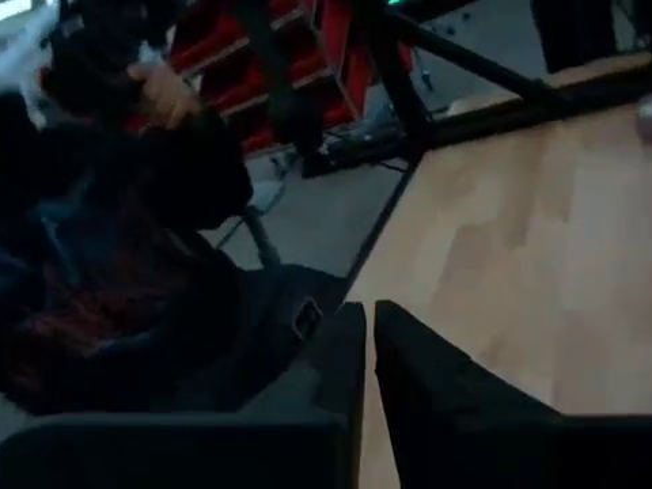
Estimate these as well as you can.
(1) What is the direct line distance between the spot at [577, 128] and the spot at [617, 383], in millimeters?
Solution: 420 millimeters.
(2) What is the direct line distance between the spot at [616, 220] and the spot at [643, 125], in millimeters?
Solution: 156 millimeters.
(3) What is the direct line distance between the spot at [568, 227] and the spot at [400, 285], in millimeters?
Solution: 192 millimeters.
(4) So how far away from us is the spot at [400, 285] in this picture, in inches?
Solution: 20.7 inches.
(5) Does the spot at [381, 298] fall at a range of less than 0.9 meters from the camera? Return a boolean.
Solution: True
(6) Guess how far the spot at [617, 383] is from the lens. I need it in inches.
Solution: 12.4 inches.
